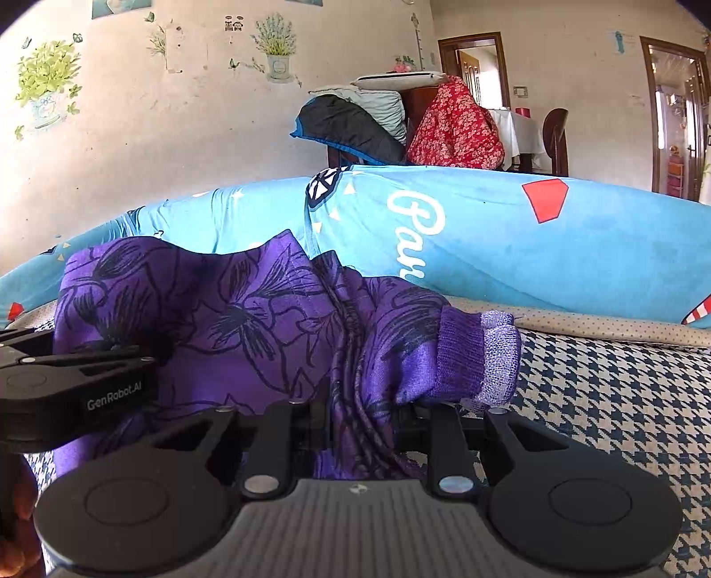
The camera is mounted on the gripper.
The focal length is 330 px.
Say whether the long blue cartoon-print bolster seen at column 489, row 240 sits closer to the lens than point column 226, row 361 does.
Nope.

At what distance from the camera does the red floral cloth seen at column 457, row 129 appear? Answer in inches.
Roughly 44.7 in.

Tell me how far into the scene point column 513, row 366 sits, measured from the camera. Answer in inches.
Looks like 4.1 in.

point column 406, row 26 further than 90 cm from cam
Yep.

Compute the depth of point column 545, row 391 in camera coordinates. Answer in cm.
Somewhere near 26.3 cm.

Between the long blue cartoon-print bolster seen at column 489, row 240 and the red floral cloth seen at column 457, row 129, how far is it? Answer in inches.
It comes to 39.4 in.

